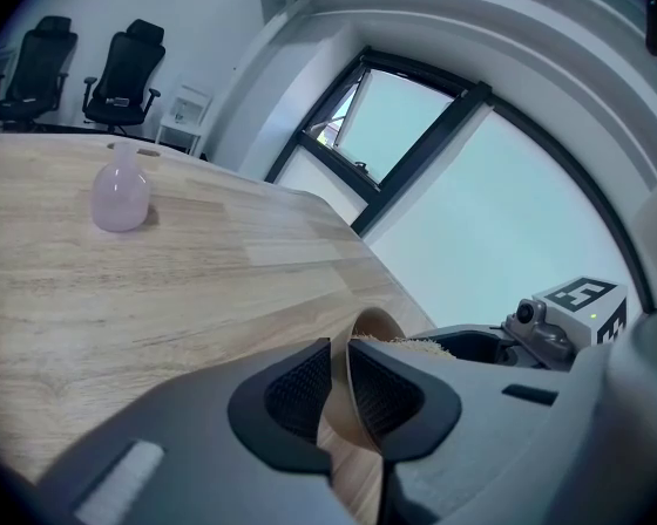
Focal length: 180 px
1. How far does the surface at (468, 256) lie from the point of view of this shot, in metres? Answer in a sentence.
Along the camera's viewing axis, the surface at (468, 256) is 0.725 m out.
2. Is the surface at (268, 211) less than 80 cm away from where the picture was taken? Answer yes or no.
yes
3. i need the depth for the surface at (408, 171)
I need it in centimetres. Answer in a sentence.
Relative to the camera, the surface at (408, 171) sits at a depth of 77.2 cm.
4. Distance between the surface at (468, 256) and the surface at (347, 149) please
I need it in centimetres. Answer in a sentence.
A straight line from the surface at (468, 256) to the surface at (347, 149) would be 125.3 cm long.
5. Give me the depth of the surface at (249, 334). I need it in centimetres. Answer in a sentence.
From the lens, the surface at (249, 334) is about 17.8 cm away.
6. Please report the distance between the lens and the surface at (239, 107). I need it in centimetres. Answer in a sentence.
The depth of the surface at (239, 107) is 123.7 cm.
